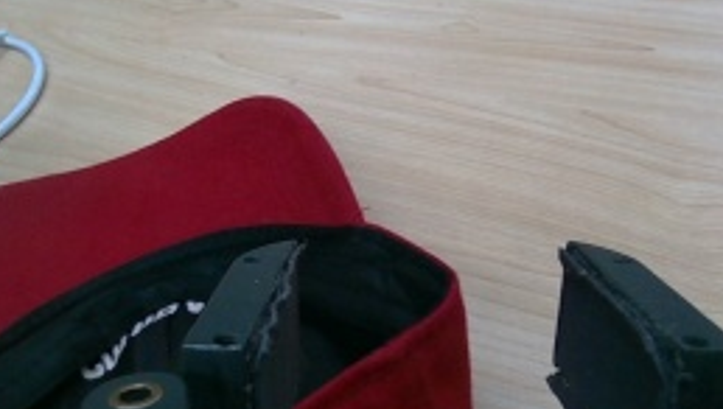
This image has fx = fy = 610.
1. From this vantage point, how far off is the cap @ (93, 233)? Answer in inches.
10 inches
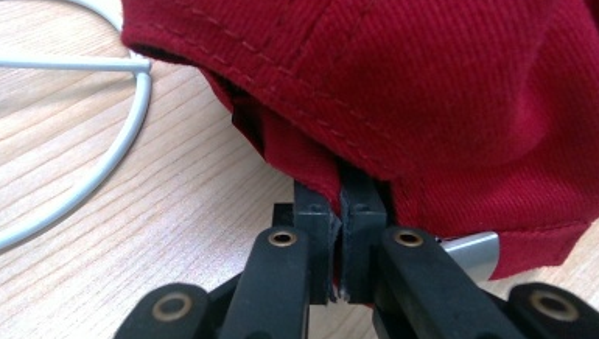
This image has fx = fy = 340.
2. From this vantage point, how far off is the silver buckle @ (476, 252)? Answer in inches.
3 inches
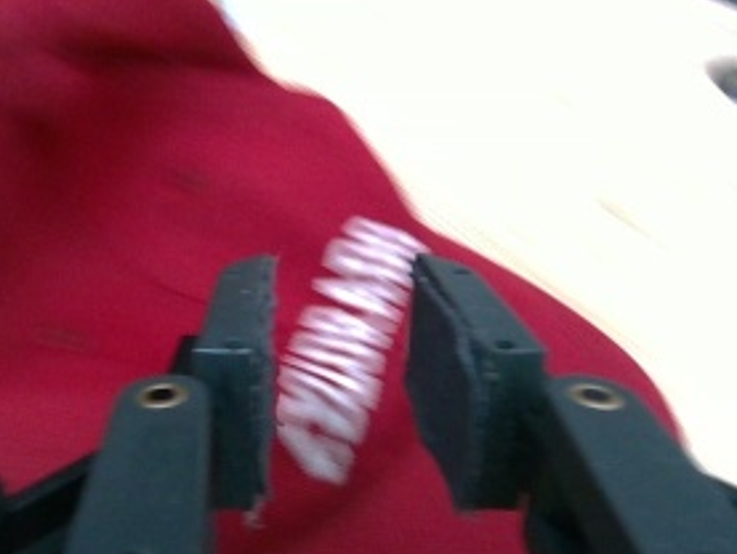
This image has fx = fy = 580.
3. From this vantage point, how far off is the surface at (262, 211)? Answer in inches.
8 inches
